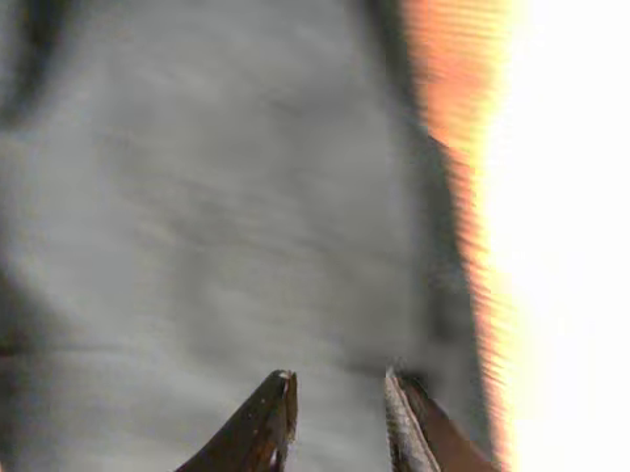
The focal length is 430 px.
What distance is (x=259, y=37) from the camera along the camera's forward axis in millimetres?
134

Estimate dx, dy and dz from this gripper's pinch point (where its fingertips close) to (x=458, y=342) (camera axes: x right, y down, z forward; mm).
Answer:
(37, -3, 29)

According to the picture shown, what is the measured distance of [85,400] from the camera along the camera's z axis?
19.9cm

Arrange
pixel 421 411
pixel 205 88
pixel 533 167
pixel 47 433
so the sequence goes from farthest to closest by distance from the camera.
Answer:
pixel 47 433
pixel 205 88
pixel 533 167
pixel 421 411

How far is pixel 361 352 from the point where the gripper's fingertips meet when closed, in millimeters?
46

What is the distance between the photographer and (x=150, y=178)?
6.60 inches

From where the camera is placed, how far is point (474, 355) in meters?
0.12

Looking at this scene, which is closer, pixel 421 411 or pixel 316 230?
pixel 421 411

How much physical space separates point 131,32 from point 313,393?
14.6 centimetres

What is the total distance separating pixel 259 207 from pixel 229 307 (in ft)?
0.14

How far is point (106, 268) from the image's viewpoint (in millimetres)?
191

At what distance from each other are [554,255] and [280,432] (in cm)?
8.0

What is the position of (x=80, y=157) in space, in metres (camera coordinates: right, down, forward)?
(-0.098, -0.033, 0.184)

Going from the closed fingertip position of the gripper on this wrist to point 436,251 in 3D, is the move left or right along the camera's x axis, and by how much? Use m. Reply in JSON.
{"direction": "right", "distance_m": 0.030}

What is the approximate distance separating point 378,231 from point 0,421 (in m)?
0.21

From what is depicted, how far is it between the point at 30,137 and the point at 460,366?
19.9 centimetres

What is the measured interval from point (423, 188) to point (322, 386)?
78mm

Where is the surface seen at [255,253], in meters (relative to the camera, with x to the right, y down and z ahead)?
(-0.021, 0.006, 0.152)

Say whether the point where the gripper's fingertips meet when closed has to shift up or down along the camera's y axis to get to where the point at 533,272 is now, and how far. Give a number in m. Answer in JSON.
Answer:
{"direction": "up", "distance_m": 0.025}

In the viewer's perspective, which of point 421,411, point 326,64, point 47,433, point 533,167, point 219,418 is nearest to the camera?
point 421,411

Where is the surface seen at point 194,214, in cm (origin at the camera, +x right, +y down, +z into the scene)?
(-4.4, -0.8, 16.1)

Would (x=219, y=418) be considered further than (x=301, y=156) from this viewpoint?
Yes

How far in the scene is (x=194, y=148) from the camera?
0.15m

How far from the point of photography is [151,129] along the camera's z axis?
162mm

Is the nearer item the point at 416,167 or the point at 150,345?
the point at 416,167

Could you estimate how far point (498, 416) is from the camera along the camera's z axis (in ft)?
0.40

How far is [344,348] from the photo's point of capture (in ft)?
0.47
